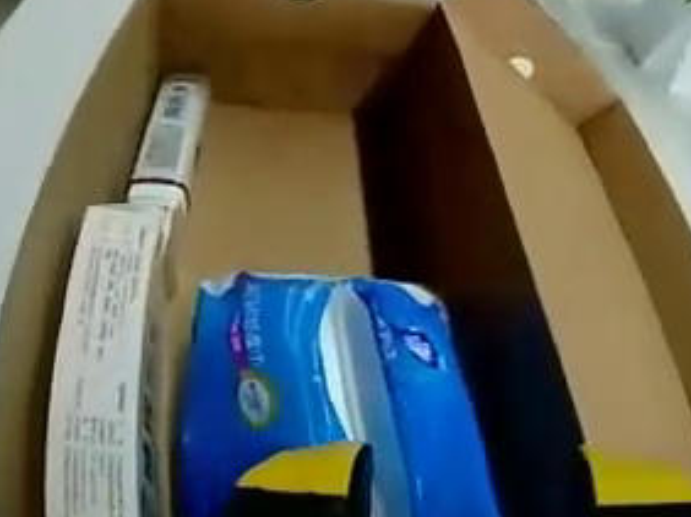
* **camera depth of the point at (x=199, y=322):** 7 in.
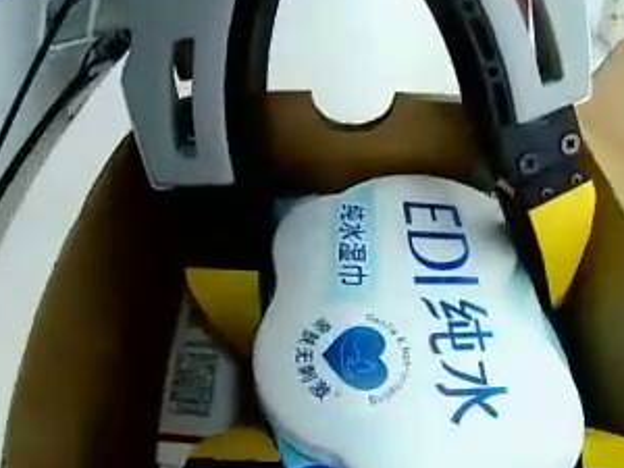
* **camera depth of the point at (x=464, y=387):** 3 in.
